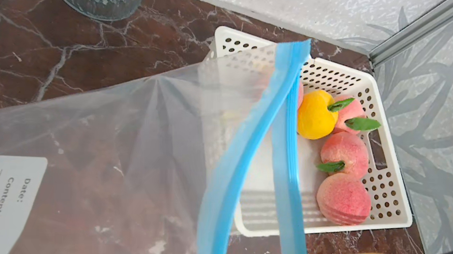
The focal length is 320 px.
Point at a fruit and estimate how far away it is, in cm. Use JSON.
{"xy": [343, 196], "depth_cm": 46.2}
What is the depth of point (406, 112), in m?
0.769
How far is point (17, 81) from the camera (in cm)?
34.7
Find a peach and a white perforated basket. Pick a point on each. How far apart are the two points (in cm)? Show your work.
Peach: pixel (343, 147), depth ≈ 50.9 cm
White perforated basket: pixel (343, 81), depth ≈ 57.7 cm
Gap in the image plane ≈ 11.7 cm
Depth gap = 57.7 - 50.9 = 6.8 cm
Straight-line distance = √(gap in the image plane² + depth gap²) = √(11.7² + 6.8²) = 13.5 cm
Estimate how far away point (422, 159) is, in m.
0.733
